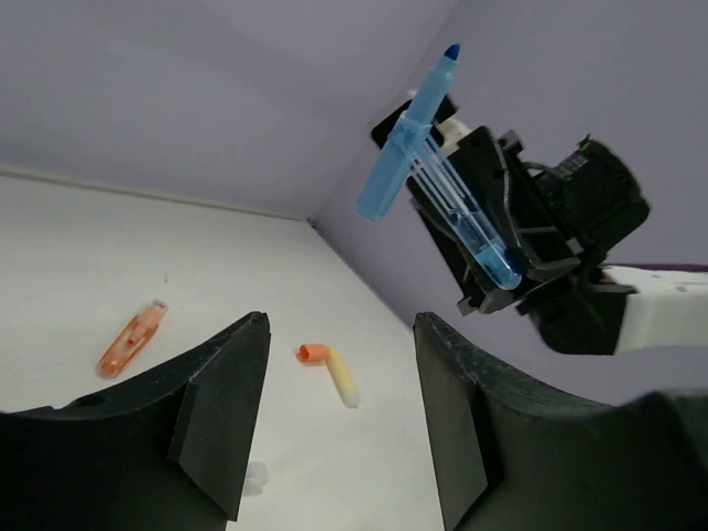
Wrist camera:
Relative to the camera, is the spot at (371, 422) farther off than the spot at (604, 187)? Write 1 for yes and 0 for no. 1
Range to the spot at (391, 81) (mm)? 911
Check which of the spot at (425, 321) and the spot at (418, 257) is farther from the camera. spot at (418, 257)
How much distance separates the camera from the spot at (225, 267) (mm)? 651
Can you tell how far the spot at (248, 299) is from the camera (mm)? 619
